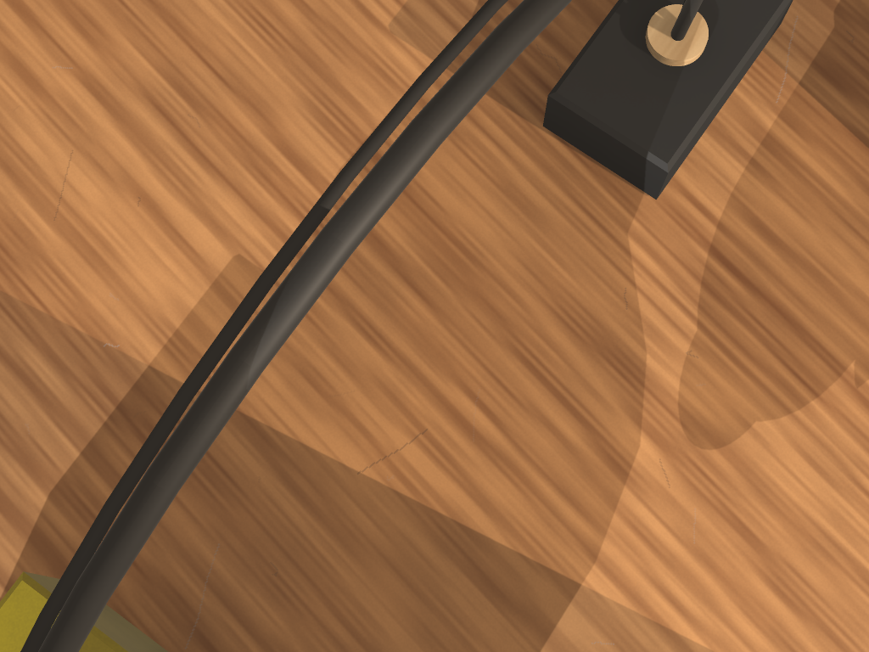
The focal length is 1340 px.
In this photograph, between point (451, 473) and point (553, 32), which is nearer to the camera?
point (451, 473)

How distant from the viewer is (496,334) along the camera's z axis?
499 millimetres

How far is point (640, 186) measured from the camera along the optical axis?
50.7 cm

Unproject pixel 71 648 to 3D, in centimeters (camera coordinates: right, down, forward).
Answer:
(-5.3, 4.7, 19.6)

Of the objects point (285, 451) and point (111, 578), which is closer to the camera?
point (111, 578)

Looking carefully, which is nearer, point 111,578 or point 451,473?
point 111,578

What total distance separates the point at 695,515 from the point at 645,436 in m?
0.033

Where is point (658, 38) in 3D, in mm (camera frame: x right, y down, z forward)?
(81, -104, 485)

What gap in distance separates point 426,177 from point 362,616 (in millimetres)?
166

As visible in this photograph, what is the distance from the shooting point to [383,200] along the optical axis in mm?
185

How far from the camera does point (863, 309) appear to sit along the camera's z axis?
49.9 centimetres

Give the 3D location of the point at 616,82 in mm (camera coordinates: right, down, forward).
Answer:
(66, -88, 487)

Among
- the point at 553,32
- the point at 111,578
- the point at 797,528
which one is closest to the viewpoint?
the point at 111,578

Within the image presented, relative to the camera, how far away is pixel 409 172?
0.187m

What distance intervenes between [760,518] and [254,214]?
0.718ft

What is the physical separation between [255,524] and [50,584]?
0.262 ft

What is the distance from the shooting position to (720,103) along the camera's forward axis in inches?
19.67

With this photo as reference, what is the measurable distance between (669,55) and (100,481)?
10.13 inches

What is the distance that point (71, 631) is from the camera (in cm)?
19.4

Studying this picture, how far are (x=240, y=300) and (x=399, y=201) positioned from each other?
0.232ft

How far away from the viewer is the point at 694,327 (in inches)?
19.62

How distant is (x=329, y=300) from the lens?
19.80 inches

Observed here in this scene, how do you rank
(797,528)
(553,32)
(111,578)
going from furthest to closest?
1. (553,32)
2. (797,528)
3. (111,578)
